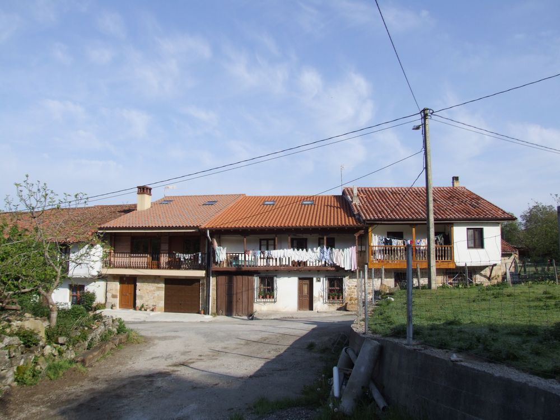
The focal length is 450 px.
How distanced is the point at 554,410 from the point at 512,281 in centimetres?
1829

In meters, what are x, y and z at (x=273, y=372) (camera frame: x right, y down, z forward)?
(-0.16, 3.68, 10.08)

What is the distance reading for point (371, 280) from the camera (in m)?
23.6

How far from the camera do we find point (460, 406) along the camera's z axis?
5.32 meters

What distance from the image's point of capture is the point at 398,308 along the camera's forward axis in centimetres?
1233

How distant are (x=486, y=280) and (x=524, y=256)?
1234 cm

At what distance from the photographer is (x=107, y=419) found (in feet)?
25.3

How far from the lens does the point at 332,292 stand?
75.9 ft

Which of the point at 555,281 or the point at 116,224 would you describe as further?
the point at 116,224

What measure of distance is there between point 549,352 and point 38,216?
12192mm

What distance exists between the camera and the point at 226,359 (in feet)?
37.4

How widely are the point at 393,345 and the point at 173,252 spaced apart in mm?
19328

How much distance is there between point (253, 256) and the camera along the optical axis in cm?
2341

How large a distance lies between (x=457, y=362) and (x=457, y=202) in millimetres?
21285

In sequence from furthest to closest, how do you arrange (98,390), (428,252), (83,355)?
1. (428,252)
2. (83,355)
3. (98,390)

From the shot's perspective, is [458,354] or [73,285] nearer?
[458,354]

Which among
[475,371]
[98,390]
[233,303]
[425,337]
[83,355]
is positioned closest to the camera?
[475,371]

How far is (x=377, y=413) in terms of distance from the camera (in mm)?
6441

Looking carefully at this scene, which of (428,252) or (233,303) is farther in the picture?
(233,303)

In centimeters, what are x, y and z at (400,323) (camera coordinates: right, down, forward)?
(245, 231, 904)

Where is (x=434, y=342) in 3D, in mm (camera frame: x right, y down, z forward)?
(2384, 2039, 6855)

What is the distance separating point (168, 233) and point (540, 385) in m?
22.3

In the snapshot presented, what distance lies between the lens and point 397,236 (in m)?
24.0
